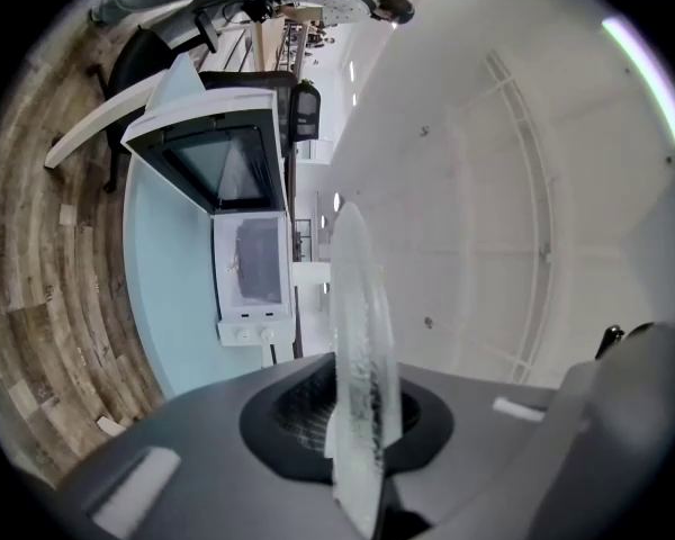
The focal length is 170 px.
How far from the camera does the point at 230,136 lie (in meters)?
0.181

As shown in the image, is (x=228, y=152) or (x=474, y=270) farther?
(x=474, y=270)

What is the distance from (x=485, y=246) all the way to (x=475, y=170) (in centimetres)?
115.6

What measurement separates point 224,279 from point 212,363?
254 millimetres

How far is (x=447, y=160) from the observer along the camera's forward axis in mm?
2324

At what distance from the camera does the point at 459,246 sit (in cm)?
236.6

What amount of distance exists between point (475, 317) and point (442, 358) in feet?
3.473

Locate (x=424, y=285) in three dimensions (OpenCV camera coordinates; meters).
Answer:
(1.715, 0.295, 3.116)

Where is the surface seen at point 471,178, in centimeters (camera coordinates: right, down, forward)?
(202.0, -139.1, 198.2)

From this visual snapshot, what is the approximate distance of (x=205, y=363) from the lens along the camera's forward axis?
0.344 metres

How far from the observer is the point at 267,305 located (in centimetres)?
50.4

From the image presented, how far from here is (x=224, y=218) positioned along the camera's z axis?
449mm

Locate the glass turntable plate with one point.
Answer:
(360, 315)

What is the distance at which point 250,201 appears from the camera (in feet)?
1.371

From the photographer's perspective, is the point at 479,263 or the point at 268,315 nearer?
the point at 268,315

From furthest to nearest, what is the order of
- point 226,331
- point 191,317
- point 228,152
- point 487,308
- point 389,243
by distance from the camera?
1. point 389,243
2. point 487,308
3. point 226,331
4. point 191,317
5. point 228,152

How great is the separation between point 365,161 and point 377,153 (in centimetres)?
35.1

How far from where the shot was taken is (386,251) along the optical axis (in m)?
4.228
